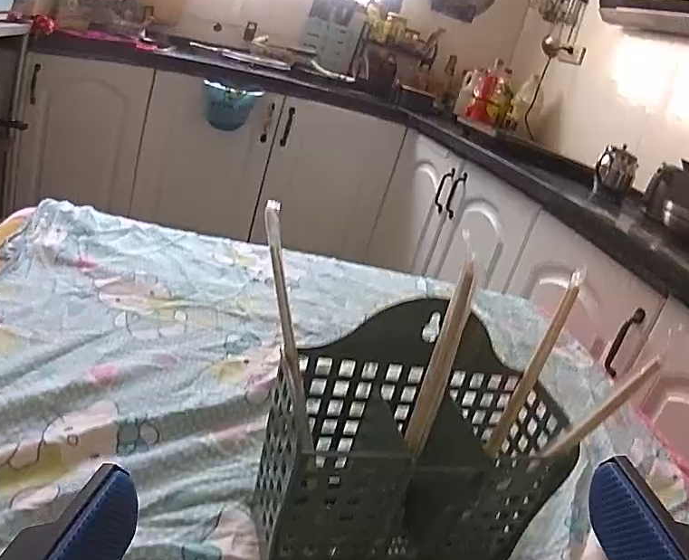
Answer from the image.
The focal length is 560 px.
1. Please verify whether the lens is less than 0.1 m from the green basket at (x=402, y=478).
No
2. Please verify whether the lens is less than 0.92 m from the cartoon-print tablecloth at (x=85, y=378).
Yes
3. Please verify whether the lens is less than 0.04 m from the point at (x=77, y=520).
No
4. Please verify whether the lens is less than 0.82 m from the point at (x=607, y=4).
No
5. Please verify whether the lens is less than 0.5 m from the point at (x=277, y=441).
Yes
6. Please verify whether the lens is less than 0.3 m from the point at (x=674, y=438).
No
